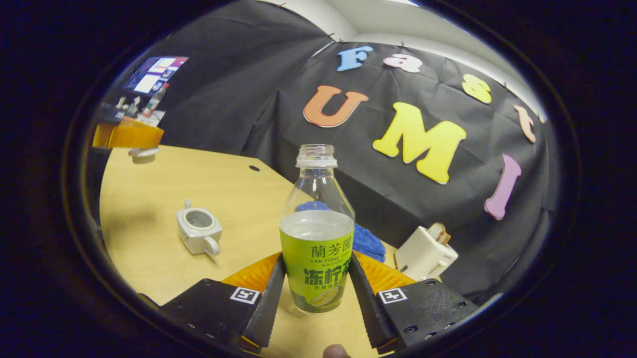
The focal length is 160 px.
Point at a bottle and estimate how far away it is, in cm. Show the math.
Location: (317, 214)
Endpoints: (279, 228), (353, 228)
Size in the image = 353 − 279 = 74 px
Physical size ≈ 5.4 cm
Distance = focal length × physical size / size in the image = 160 × 5.4 / 74 = 11.7 cm
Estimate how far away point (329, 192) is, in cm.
11.5
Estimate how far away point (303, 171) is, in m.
0.119
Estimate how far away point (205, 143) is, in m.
0.842
